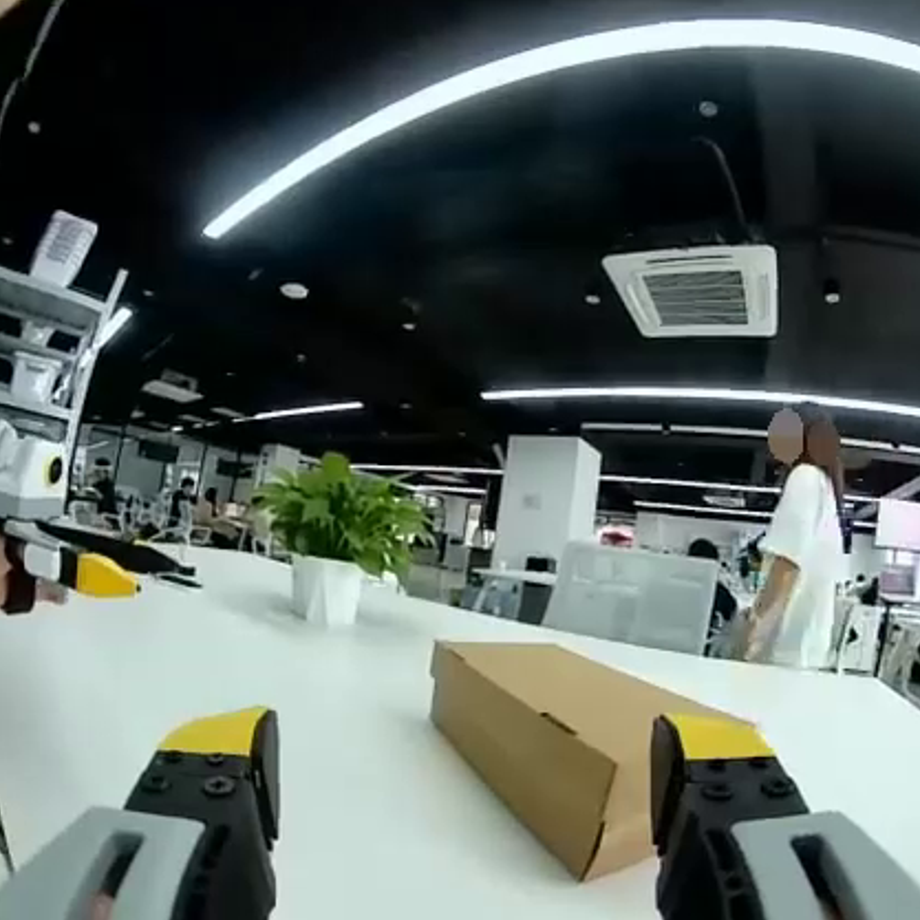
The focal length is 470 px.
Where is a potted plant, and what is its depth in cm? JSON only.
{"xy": [347, 523], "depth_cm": 85.7}
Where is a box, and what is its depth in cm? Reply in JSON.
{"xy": [552, 722], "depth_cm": 27.4}
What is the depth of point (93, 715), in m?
0.285
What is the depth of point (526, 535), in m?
5.414
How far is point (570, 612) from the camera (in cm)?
122.6
